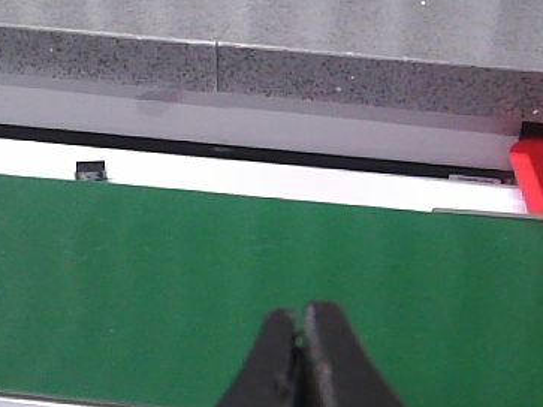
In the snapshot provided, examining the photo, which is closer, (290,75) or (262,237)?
(262,237)

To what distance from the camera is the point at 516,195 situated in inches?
20.87

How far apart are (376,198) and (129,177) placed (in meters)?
0.181

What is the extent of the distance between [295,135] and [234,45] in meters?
0.088

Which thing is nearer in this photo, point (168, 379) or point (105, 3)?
point (168, 379)

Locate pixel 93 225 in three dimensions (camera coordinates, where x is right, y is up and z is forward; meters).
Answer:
(-0.085, -0.010, 0.357)

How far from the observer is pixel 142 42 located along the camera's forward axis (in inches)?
20.73

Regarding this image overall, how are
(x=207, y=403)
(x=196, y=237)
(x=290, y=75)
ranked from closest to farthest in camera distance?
(x=207, y=403), (x=196, y=237), (x=290, y=75)

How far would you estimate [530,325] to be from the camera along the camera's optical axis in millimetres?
299

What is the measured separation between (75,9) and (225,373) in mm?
396

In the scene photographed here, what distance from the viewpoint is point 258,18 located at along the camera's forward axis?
0.573m

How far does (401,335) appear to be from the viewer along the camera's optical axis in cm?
29.2

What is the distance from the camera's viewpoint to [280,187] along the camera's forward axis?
535 millimetres

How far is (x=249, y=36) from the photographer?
0.532 meters

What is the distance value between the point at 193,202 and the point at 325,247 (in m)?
0.075

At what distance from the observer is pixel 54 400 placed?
10.34 inches

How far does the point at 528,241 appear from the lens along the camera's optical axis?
35.1 centimetres

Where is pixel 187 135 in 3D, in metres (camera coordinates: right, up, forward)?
(-0.066, 0.054, 0.580)

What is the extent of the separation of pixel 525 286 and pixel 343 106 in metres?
0.244

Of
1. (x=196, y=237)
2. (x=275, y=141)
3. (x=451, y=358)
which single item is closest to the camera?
(x=451, y=358)

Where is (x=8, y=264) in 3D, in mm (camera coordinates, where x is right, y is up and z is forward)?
(-114, -26, 329)

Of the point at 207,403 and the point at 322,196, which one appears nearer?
the point at 207,403
